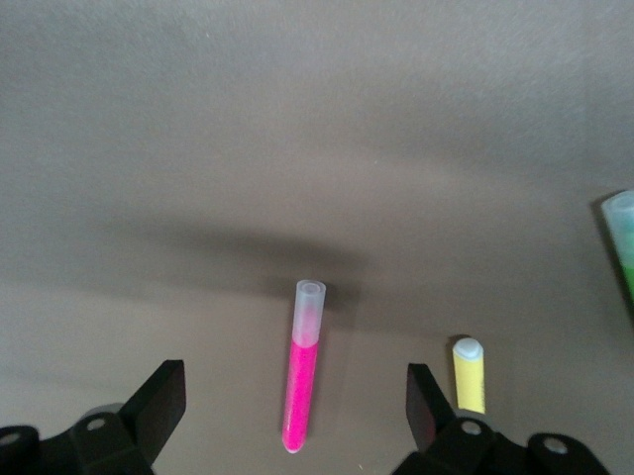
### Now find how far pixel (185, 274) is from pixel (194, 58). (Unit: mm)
The actual distance between pixel (194, 58) and pixel (185, 274) is close to 110mm.

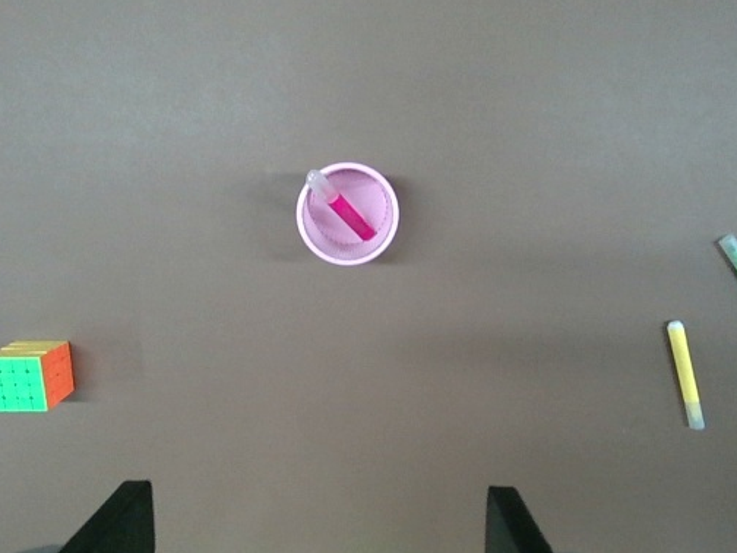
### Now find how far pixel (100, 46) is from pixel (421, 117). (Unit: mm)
The actual distance between pixel (421, 117) and pixel (100, 46) is close to 328mm.

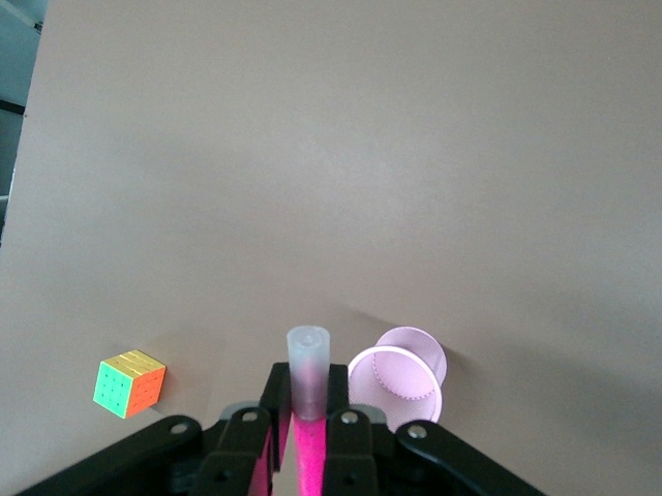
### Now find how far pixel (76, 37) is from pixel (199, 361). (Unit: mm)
The actual distance between pixel (199, 361) and pixel (76, 37) is close to 521mm.

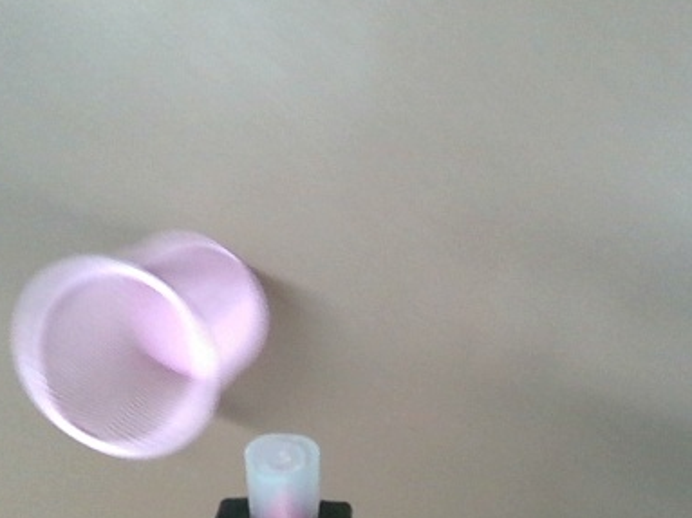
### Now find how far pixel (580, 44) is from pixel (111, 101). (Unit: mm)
The actual distance between pixel (111, 101) and pixel (580, 44) is close to 244mm.

